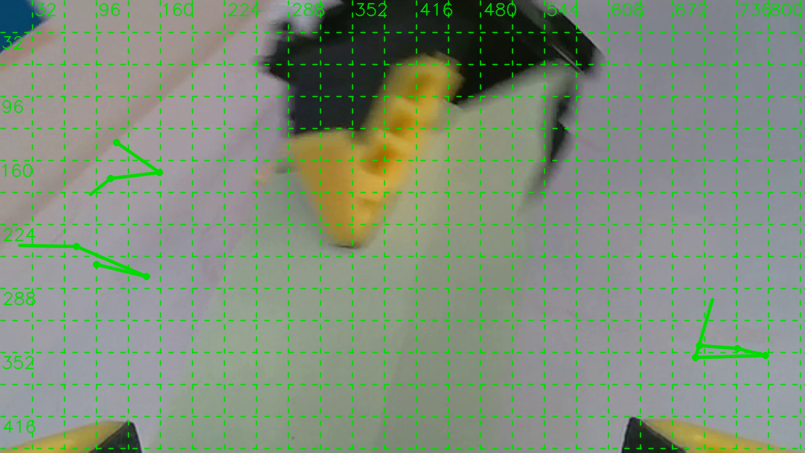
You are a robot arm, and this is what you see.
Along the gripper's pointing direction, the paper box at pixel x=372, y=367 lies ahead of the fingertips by 62 millimetres.
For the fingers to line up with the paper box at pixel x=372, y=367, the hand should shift 2 millimetres left.
